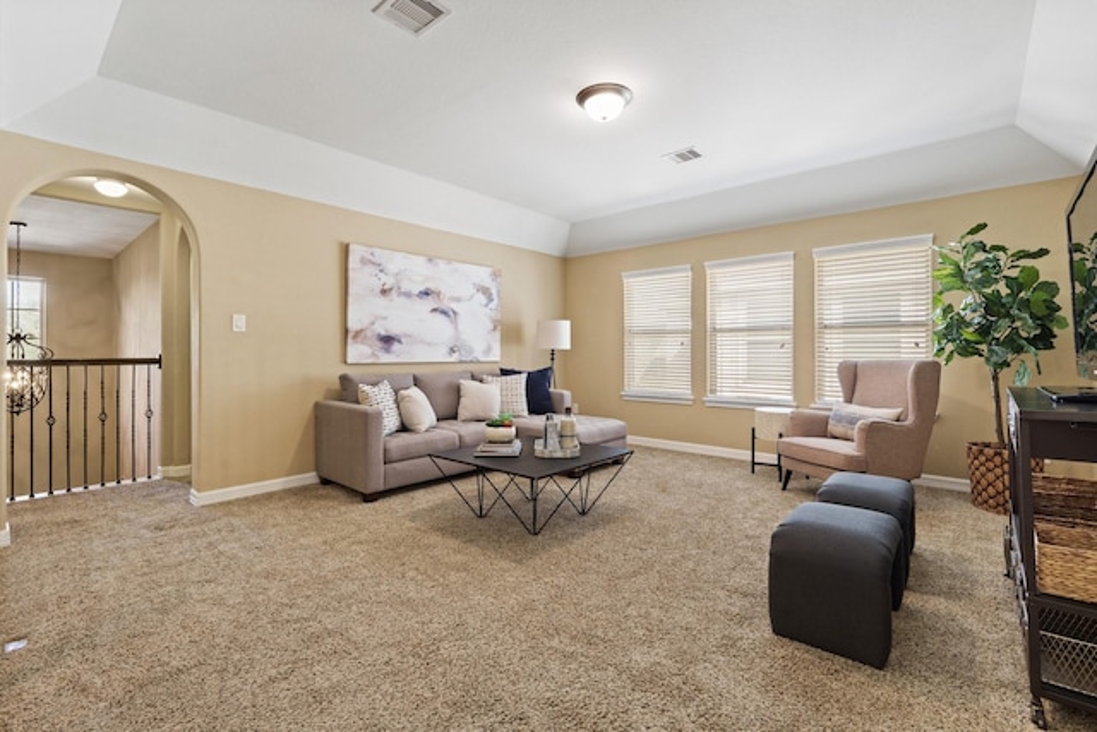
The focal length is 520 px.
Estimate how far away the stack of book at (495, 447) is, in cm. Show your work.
Opposite edges: (475, 448), (521, 447)
True size ≈ 30.1 cm
Size in pixels = √((521 - 475)² + (448 - 447)²) = 46 px
Depth = focal length × true size / size in pixels = 520 × 30.1 / 46 = 340.3 cm
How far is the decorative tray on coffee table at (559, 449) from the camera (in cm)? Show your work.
Opposite edges: (533, 447), (580, 451)
True size ≈ 30.4 cm
Size in pixels = √((580 - 533)² + (451 - 447)²) = 47 px
Depth = focal length × true size / size in pixels = 520 × 30.4 / 47 = 336.3 cm
